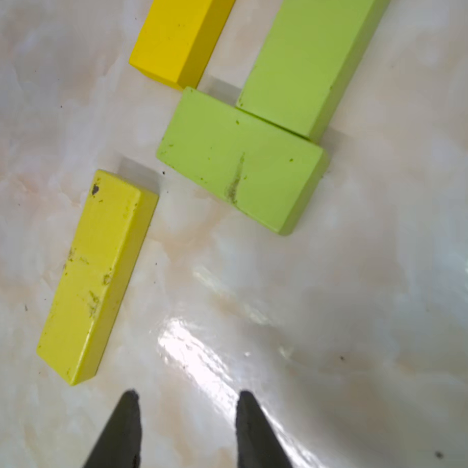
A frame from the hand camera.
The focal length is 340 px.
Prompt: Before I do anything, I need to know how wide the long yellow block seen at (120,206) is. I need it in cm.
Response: about 3.1 cm

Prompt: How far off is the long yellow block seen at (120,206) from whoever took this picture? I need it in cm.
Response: about 15.1 cm

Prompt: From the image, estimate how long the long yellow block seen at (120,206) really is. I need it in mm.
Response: about 90 mm

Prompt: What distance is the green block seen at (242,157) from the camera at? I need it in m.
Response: about 0.124 m

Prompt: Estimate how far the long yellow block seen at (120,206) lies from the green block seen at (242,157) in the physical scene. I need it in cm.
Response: about 5.9 cm

